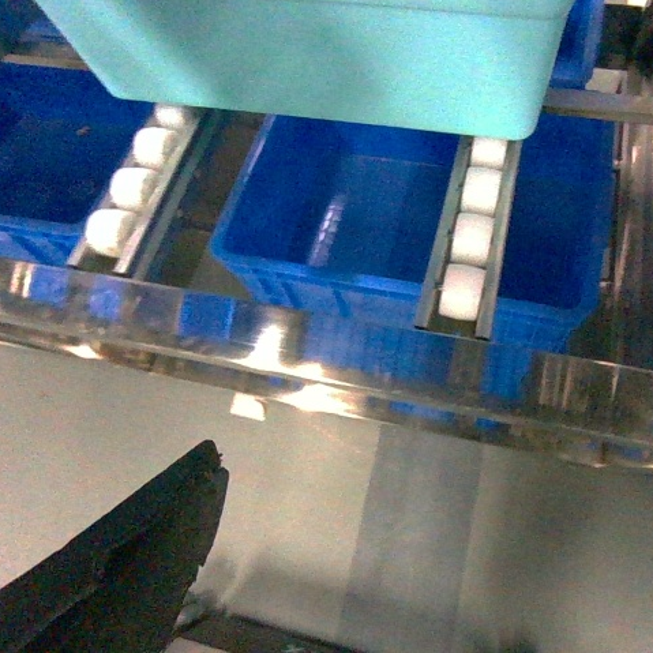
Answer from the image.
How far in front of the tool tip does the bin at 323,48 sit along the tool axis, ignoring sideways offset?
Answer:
26.1 centimeters
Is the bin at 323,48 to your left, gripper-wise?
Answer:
yes
